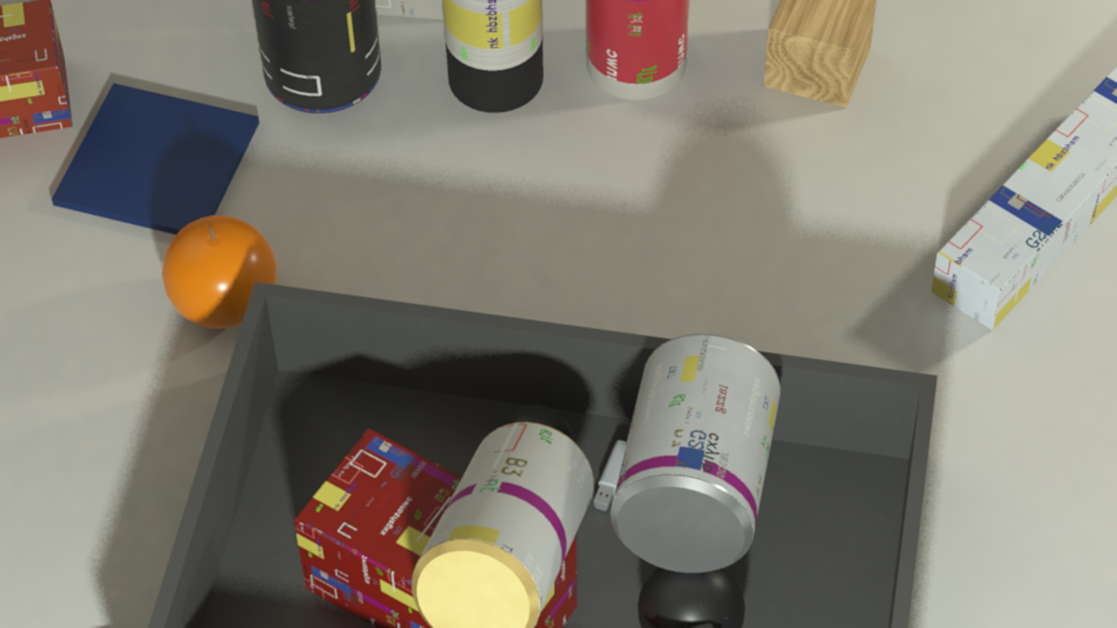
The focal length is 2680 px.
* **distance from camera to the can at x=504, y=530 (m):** 1.3
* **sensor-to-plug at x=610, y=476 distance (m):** 1.5
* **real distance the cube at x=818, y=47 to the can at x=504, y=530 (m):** 0.4
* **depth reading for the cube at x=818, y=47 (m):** 1.6
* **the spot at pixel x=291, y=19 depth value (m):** 1.6
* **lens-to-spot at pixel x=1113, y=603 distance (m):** 1.4
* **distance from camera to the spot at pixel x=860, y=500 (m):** 1.5
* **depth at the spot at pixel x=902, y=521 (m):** 1.4
